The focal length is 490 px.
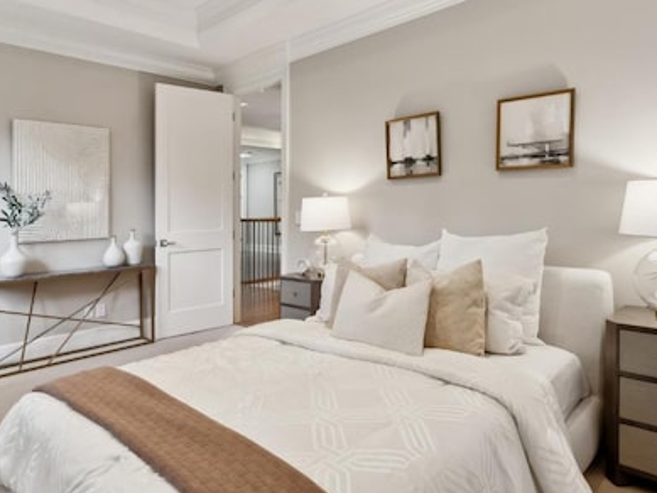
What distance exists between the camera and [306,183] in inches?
163

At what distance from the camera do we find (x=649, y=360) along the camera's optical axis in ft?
6.81

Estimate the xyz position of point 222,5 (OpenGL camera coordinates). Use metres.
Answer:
(-0.84, 1.91, -3.79)

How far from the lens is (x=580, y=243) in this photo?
266 centimetres

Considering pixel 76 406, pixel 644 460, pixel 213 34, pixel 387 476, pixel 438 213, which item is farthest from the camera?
pixel 213 34

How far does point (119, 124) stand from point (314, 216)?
2.21 metres

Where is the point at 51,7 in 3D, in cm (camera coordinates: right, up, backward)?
(-198, 172, -343)

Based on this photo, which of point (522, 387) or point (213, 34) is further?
point (213, 34)

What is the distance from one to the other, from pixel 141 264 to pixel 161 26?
6.76 ft

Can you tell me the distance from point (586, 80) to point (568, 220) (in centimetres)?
76

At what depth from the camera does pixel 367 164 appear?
3675 mm

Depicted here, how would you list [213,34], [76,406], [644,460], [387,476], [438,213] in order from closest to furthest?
[387,476] < [76,406] < [644,460] < [438,213] < [213,34]

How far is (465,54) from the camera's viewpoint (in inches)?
120

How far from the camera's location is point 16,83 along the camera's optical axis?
12.5ft

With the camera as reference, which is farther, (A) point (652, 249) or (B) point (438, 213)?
(B) point (438, 213)

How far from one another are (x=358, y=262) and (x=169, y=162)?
2492 millimetres

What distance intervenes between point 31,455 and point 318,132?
3.01m

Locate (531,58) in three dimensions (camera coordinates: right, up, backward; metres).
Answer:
(1.17, 1.09, -2.77)

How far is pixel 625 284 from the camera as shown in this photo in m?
2.51

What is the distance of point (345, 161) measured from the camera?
3820 mm

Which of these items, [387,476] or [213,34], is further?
[213,34]

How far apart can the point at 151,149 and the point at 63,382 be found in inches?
125

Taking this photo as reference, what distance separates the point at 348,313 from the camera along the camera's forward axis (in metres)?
2.30
